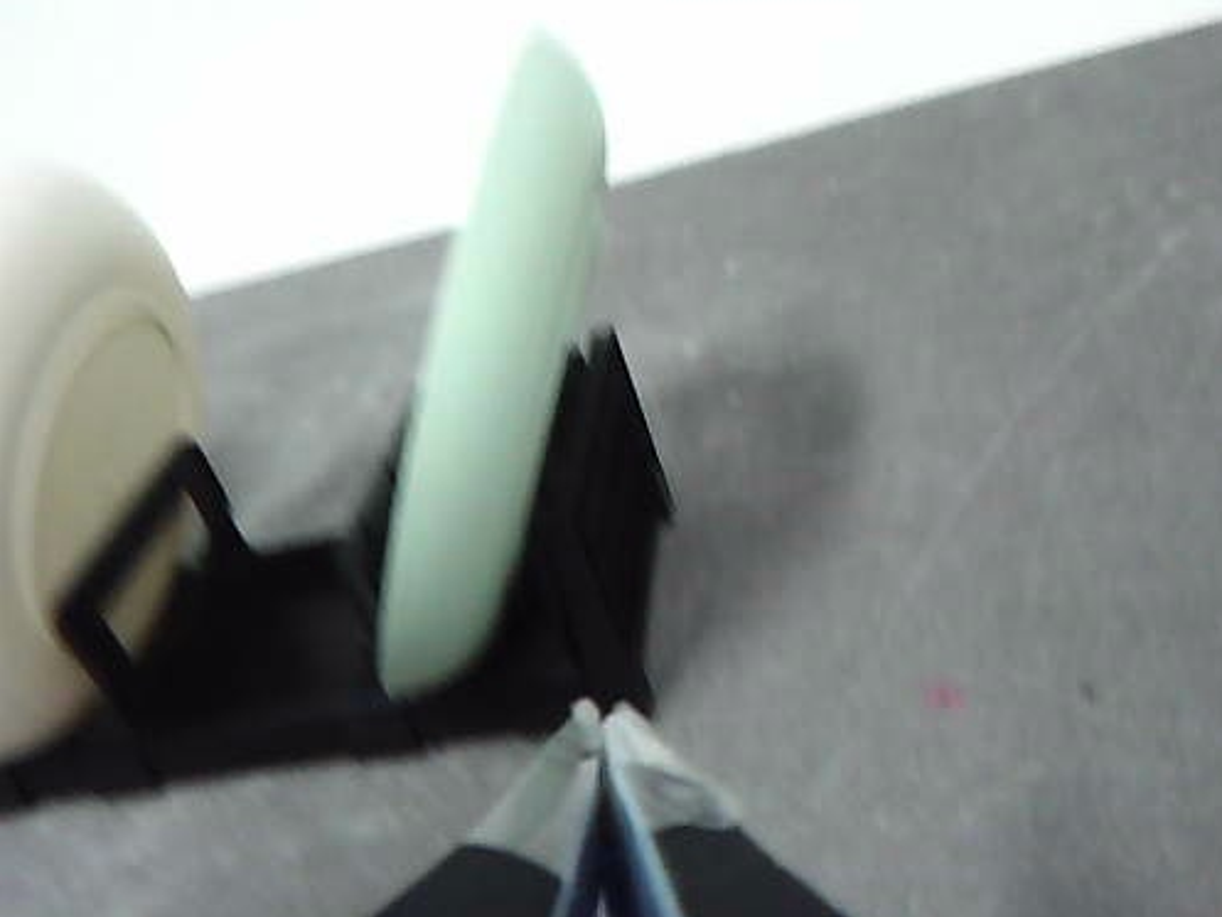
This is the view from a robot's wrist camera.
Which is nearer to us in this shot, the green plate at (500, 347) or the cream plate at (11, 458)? In this photo, of the green plate at (500, 347) and the cream plate at (11, 458), the one closer to the camera is the green plate.
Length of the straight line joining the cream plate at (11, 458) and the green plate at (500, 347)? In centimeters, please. Straight-line distance, the cream plate at (11, 458) to the green plate at (500, 347): 15.6 centimeters.
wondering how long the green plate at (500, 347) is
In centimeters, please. The length of the green plate at (500, 347) is about 17.7 centimeters.
